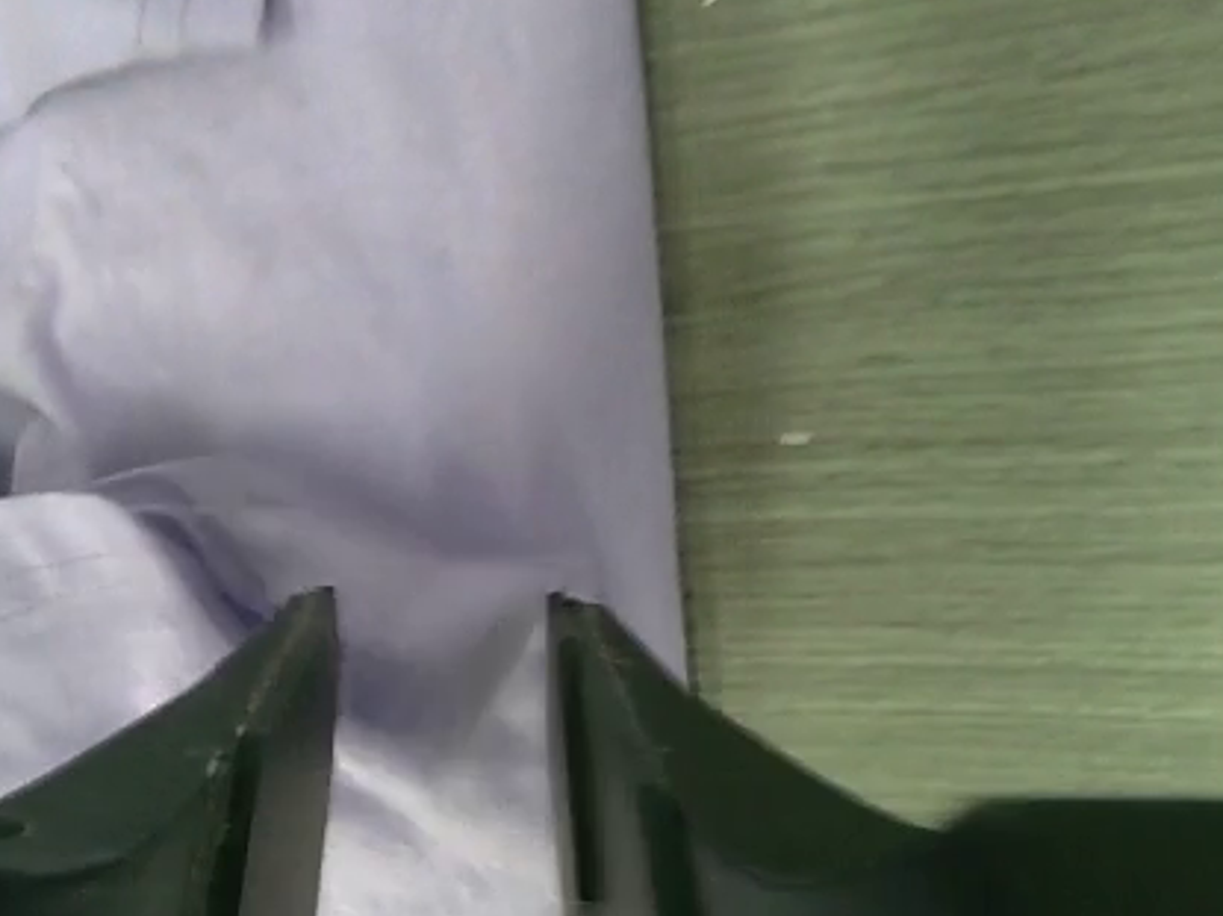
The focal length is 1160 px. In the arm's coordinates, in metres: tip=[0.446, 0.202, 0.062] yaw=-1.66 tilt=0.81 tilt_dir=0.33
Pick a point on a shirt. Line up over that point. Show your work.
Shirt: at (92, 204)
Where the gripper would land: (519, 585)
Error right in the picture ≈ -0.077 m
Error up in the picture ≈ 0.058 m
Picture right, in the arm's axes = (cos(yaw), sin(yaw)) = (cos(-1.66), sin(-1.66)) = (-0.089, -0.996)
Picture up, in the arm's axes = (-sin(yaw), cos(yaw)) = (0.996, -0.089)
Move = error right * picture right + error up * picture up = -0.077 * (-0.089, -0.996) + 0.058 * (0.996, -0.089) = (0.065, 0.072) m
New position = tip + move = (0.446, 0.202) + (0.065, 0.072) = (0.511, 0.274) m
Distance to move = sqrt(0.065^2 + 0.072^2) = 0.097 m
Lined up to begin with (within 0.02 m)? 0.097 >= 0.02, so no
